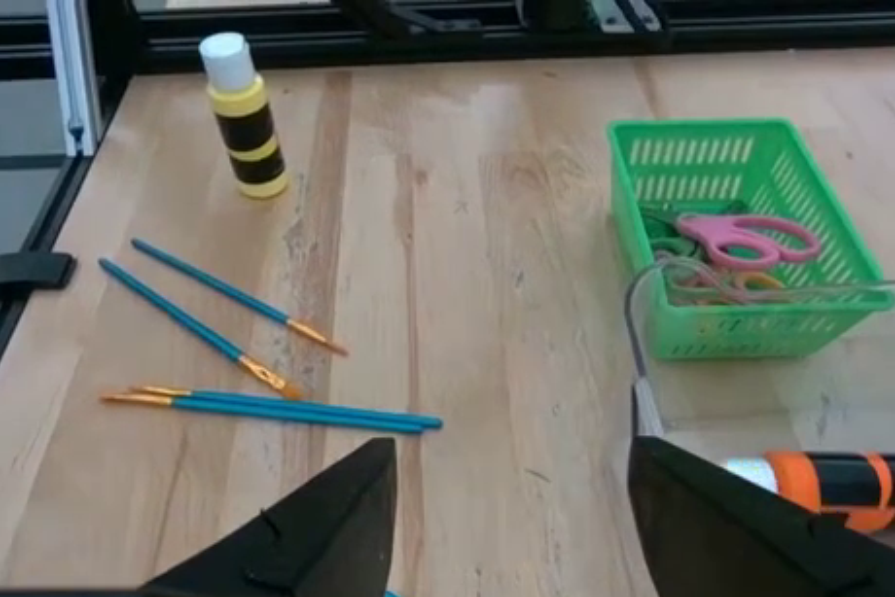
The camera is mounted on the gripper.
Input: Horizontally in the frame, is the hand to the right or left of the white cap located at (224, 47)?
Output: right
Input: Spatially speaking, is the basket located at (691, 166) on the right-hand side of the gripper? True or false?
Output: true
Input: Is the yellow bottle to the right of the gripper? True or false?
Output: false
Input: For the basket located at (691, 166) to reach the white cap located at (224, 47), which vertical direction in the image does it need to move?
Output: up
